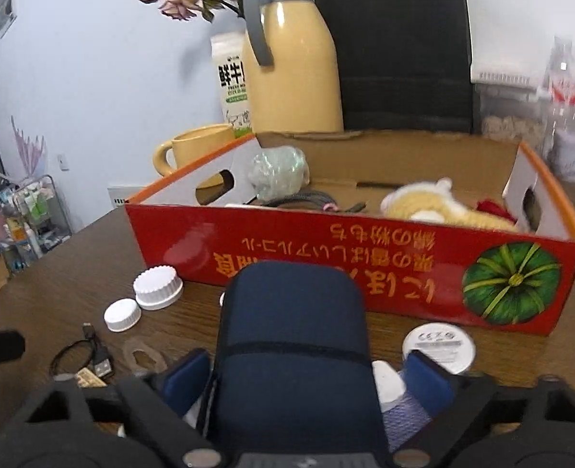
**Question:** Find the red cardboard box and give the pixel.
**Answer:** (356, 254)

**Question:** From the camera, how far is pixel (475, 294) (cm)? Leave out the unit.
**Answer:** 18.1

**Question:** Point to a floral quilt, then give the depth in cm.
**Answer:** Not found.

**Question:** Give a pixel on a white round disc, and its distance along the optical axis in cm.
**Answer:** (437, 346), 17.5 cm

